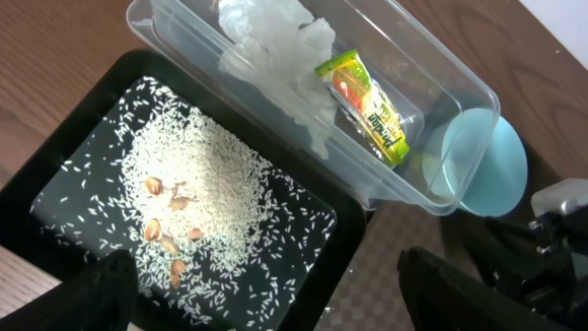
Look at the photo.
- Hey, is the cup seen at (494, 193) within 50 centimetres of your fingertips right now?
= Yes.
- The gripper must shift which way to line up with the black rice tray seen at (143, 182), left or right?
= left
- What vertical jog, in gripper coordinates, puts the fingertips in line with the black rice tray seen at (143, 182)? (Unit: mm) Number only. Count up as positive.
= -87
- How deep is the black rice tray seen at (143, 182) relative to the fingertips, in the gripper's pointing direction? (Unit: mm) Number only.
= 185
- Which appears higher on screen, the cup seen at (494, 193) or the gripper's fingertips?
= The cup seen at (494, 193).
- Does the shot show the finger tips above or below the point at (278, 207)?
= Below.
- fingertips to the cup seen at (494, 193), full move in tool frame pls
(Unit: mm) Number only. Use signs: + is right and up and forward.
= (261, -137, 242)
